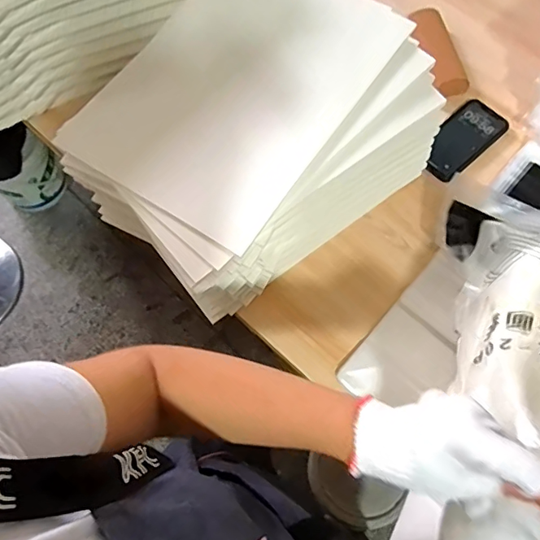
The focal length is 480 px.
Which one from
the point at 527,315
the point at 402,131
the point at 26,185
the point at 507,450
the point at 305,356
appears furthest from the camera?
the point at 26,185

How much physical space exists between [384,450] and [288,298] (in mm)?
358

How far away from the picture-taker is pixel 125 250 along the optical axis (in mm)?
1680

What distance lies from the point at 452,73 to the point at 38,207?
1.49 metres

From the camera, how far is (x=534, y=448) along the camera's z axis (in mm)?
328

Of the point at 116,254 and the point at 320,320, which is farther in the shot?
the point at 116,254

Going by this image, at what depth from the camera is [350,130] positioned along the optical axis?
1.838 feet

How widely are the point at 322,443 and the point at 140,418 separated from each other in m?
0.15

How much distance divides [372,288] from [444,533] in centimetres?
35.4

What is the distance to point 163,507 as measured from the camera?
0.28m

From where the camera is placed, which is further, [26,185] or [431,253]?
[26,185]

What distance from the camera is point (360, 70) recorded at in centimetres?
58.5

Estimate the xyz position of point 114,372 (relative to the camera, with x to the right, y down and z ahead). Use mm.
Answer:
(-121, 81, 381)

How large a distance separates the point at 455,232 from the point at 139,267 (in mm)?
1230

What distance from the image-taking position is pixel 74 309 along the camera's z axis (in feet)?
5.25

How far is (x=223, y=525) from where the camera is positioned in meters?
0.31

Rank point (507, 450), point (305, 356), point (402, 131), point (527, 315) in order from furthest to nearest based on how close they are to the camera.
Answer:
point (305, 356)
point (402, 131)
point (527, 315)
point (507, 450)

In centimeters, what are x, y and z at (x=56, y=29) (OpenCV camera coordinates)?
(-31.3, -35.2, 75.8)

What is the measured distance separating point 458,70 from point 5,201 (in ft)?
5.34

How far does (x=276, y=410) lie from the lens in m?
0.39

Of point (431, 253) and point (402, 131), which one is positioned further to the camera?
point (431, 253)

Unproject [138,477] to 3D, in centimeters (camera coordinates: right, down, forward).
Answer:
(-7.9, 12.5, 28.8)

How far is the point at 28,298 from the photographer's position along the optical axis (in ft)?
5.25
